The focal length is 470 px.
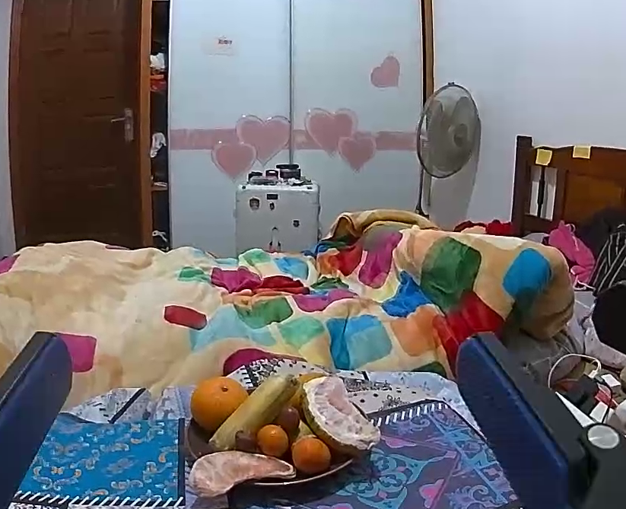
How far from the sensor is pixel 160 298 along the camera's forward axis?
0.922m

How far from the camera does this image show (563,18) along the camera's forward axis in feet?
4.772

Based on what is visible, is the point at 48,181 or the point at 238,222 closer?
the point at 238,222

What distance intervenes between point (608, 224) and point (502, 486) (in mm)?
1177

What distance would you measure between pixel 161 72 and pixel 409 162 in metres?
1.409

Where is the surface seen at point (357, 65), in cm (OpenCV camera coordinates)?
(25.1, -98.9, 231.9)

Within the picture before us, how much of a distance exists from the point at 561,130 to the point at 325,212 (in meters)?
1.264

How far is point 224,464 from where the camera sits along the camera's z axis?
15.38 inches

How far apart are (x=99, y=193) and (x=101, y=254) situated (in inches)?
69.26

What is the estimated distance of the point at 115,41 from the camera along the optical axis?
2.437 meters

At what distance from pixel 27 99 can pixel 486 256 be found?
2725mm

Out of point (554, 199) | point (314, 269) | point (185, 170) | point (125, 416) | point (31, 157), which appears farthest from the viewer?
point (31, 157)

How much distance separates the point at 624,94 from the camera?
4.153 feet

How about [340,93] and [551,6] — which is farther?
[340,93]

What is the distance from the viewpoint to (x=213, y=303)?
0.992m

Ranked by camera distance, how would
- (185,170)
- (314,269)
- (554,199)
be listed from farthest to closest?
(185,170), (554,199), (314,269)

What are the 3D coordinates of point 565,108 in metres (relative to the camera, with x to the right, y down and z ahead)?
(0.991, -0.529, 1.556)

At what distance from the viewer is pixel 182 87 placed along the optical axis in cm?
212.7

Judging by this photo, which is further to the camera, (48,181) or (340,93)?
(48,181)

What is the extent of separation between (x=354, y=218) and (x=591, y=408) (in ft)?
2.858

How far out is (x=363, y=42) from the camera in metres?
2.295

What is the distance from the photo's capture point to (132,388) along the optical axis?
63.5 cm

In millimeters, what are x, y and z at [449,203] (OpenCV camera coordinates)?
(723, -255, 2382)
